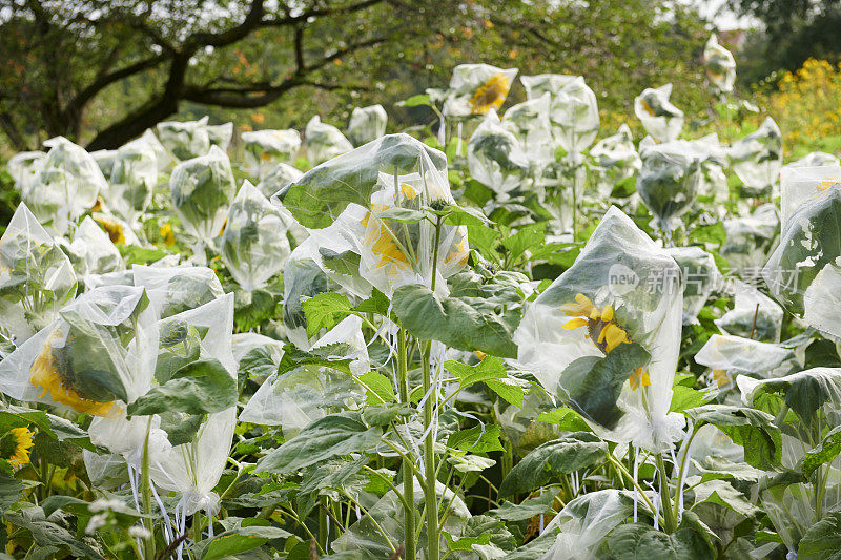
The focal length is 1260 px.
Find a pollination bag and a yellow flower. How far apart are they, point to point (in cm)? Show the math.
Pollination bag: at (611, 335), depth ≈ 206.5 cm
Yellow flower: at (601, 331), depth ≈ 206.8 cm
Difference across the image ≈ 1.6 cm
Depth difference = 206.8 - 206.5 = 0.3 cm
Distance = √(difference across the image² + depth difference²) = √(1.6² + 0.3²) = 1.6 cm
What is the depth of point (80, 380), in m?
2.066
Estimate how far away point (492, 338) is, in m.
2.010
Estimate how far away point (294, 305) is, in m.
2.615
